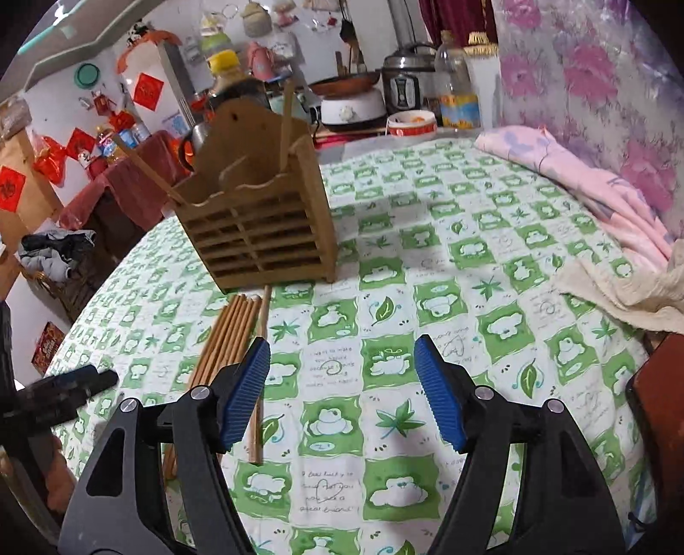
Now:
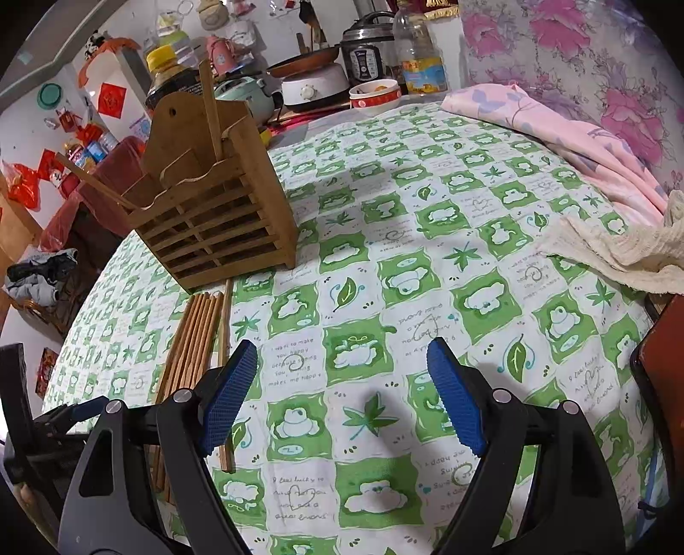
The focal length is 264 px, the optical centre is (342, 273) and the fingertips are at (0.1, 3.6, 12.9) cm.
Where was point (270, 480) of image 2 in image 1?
[298, 474]
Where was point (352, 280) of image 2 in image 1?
[390, 299]
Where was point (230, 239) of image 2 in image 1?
[277, 247]
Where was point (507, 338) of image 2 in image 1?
[521, 361]
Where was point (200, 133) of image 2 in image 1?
[258, 143]
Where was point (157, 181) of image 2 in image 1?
[213, 181]
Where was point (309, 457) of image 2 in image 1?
[340, 453]
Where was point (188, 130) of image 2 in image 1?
[247, 138]
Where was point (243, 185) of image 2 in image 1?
[301, 200]
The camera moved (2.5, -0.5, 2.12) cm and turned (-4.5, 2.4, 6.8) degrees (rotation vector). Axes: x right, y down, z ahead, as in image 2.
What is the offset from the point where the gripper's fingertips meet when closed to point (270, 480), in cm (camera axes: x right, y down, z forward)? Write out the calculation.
Match in image 1: (298, 474)
Lens distortion: too large to triangulate
Estimated depth ~ 11.9 cm
Right of the camera ~ -4.4 cm
Down from the camera ~ 12.6 cm
Offset = (right, down, depth) - fingertips = (-4.4, 12.6, 11.9) - (0.1, 3.6, 12.9) = (-4.5, 9.0, -1.0) cm
Between the fingers? no
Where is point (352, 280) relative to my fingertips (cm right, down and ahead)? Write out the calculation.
Match in image 1: (390, 299)
Lens distortion: small
Without the rotation = (390, 299) rotated by (4.5, -2.4, -6.8) degrees = (380, 273)
Disparity in x = 380 - 352 = 28 px
Pixels from centre = 380 - 342 = 38 px
Depth = (focal length * move right - pixels from centre * move ahead) / disparity = (264 * 2.5 - 38 * 2.12) / 28 = (660 - 80.56) / 28 = 579.44 / 28 = 20.7 cm
Right of the camera = (x - centre x) * depth / focal length = (352 - 342) * 20.7 / 264 = 0.8 cm
Down from the camera = (y - centre y) * depth / focal length = (280 - 273) * 20.7 / 264 = 0.5 cm
Offset = (right, down, depth) - fingertips = (0.8, 0.5, 20.7) - (0.1, 3.6, 12.9) = (0.7, -3.1, 7.8) cm
Between the fingers? no
